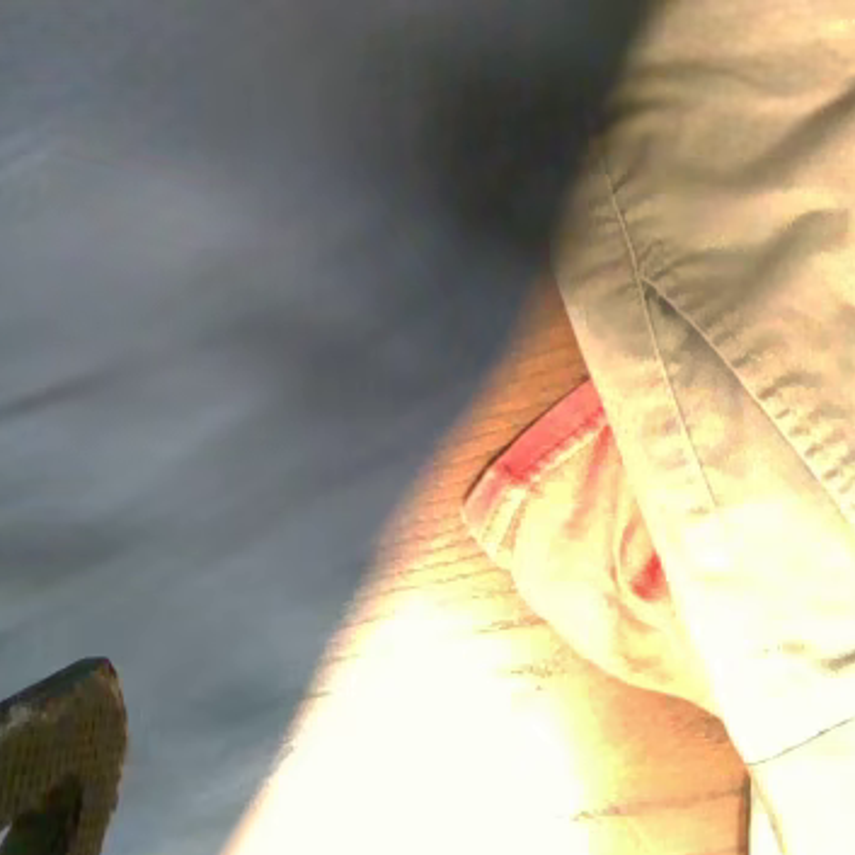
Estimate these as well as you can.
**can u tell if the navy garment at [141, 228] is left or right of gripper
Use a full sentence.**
Horizontally, the navy garment at [141, 228] is offset from the gripper to the left.

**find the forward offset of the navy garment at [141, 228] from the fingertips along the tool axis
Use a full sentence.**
The gripper's remaining advance to be level with the navy garment at [141, 228] is 18.7 centimeters.

